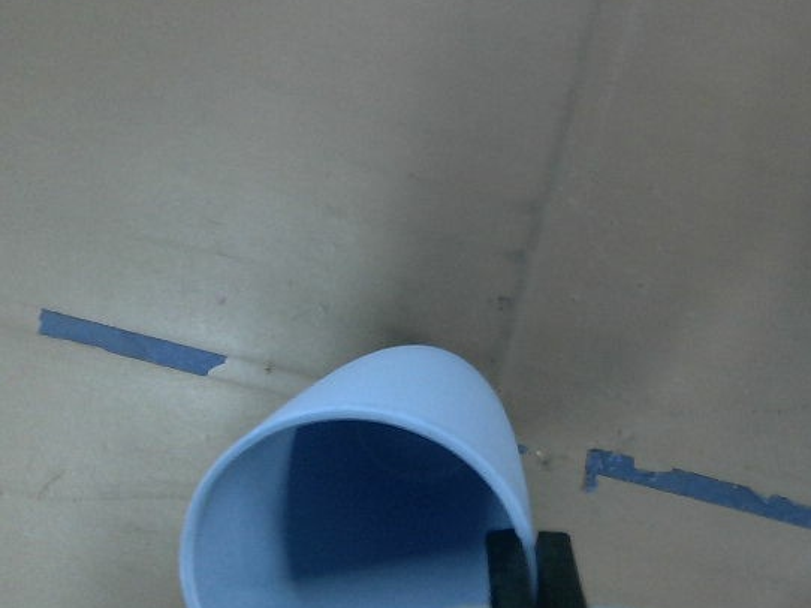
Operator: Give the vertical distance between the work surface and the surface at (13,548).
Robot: approximately 0.0 inches
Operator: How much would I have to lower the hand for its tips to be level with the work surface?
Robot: approximately 4.5 inches
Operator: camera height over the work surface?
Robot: approximately 10.6 inches
